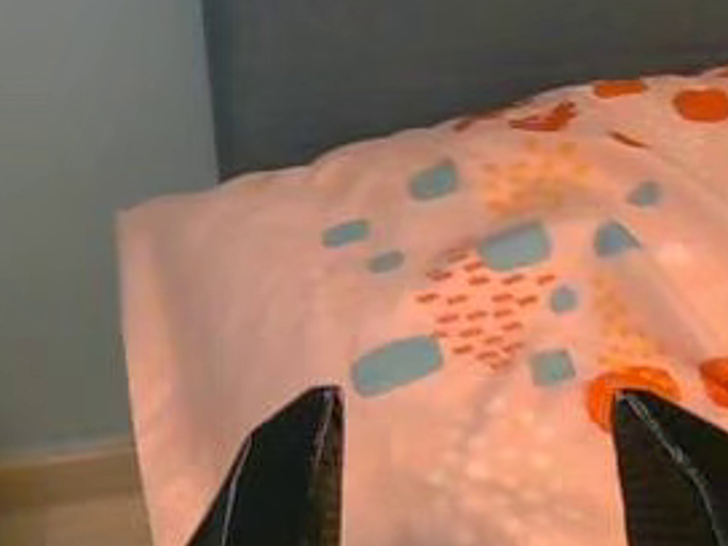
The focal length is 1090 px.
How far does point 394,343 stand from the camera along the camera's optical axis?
1.507ft

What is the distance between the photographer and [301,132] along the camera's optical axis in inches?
24.33

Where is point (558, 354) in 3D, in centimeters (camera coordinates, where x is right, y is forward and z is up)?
(7.9, 44.5, -3.4)

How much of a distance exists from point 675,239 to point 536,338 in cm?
7.3

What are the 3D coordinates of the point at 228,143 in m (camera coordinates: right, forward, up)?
(-0.077, 0.634, 0.074)

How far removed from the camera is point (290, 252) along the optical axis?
0.522 m

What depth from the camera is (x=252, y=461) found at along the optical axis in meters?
0.092

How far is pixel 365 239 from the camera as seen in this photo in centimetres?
51.1

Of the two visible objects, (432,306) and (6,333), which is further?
(6,333)

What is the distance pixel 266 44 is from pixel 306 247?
12.4 cm

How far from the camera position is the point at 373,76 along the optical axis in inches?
23.61

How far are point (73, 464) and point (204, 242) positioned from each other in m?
0.483

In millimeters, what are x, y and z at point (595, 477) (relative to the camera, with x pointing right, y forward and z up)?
(87, 409, -77)

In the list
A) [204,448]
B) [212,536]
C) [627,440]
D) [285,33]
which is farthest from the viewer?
[285,33]

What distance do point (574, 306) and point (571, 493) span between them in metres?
0.085

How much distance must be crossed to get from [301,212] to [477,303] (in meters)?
0.123

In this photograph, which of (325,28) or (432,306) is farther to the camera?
(325,28)

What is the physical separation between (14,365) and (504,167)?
509 mm

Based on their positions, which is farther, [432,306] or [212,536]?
[432,306]

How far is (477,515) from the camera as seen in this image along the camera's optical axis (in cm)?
40.5

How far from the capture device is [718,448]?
3.68 inches

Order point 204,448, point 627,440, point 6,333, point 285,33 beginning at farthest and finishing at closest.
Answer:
point 6,333, point 285,33, point 204,448, point 627,440

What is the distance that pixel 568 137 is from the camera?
0.519 metres
